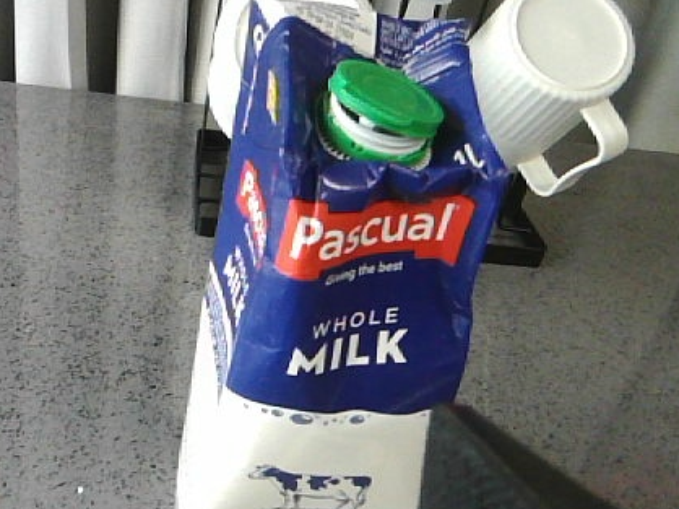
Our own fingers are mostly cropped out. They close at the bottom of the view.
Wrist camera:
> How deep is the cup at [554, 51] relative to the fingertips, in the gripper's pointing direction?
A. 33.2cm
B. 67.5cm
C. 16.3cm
A. 33.2cm
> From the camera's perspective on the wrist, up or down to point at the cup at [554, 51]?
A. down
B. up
B. up
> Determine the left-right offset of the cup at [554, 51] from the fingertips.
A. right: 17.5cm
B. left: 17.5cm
A. right: 17.5cm
